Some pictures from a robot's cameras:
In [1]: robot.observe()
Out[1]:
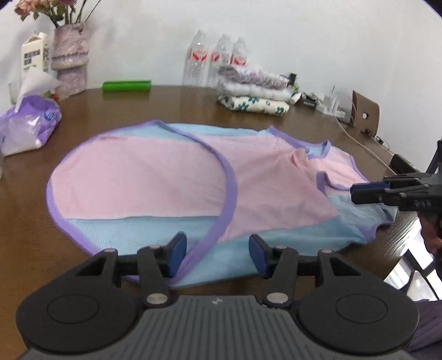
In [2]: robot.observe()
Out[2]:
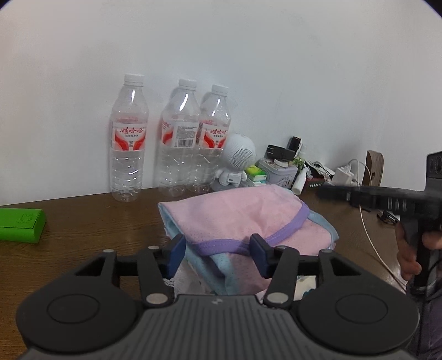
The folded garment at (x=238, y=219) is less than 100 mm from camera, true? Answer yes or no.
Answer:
No
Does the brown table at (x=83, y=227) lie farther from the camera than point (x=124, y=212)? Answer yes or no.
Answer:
No
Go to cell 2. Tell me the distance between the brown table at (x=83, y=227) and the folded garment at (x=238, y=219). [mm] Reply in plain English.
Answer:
That's roughly 256 mm.
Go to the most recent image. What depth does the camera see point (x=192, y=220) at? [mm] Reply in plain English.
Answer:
181 mm or so.
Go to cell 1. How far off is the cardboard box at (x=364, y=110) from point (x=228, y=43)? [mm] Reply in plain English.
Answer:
841 mm
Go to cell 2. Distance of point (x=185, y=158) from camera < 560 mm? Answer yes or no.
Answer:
Yes
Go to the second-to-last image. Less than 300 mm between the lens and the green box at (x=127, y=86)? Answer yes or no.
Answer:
No
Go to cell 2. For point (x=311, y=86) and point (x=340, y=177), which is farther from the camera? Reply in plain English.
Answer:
Point (x=340, y=177) is farther.
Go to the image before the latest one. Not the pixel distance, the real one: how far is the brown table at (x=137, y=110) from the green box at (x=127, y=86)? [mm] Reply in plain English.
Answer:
Estimated: 216 mm.
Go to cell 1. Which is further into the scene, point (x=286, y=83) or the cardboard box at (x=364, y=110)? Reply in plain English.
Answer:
The cardboard box at (x=364, y=110) is the more distant one.
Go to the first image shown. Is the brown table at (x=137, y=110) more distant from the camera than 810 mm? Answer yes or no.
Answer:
No
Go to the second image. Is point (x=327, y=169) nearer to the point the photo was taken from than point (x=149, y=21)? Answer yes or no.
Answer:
No
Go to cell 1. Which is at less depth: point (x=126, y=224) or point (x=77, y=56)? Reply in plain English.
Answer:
Pretty sure it's point (x=126, y=224).
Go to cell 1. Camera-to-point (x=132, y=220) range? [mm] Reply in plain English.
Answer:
177 mm from the camera.
